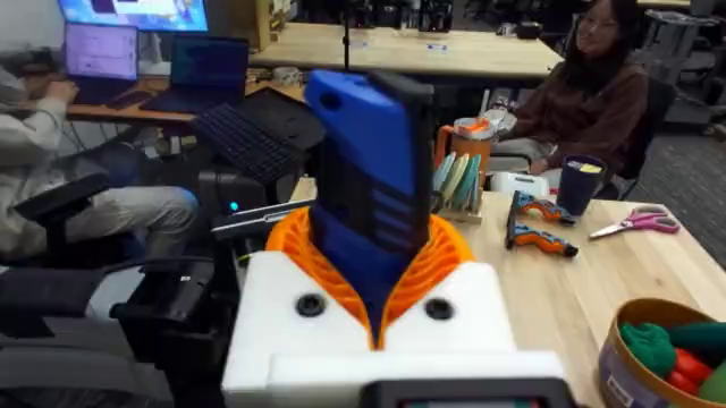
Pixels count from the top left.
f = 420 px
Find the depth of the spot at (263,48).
The camera is 2.7 m from the spot at (263,48).

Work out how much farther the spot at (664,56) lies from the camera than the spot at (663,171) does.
Depth difference is 1.1 m.

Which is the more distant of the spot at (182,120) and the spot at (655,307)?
The spot at (182,120) lies farther out.

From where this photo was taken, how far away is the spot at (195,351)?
Somewhere near 0.3 m.

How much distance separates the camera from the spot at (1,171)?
Around 1.2 m.

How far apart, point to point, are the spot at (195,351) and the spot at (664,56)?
It comes to 4.6 m.

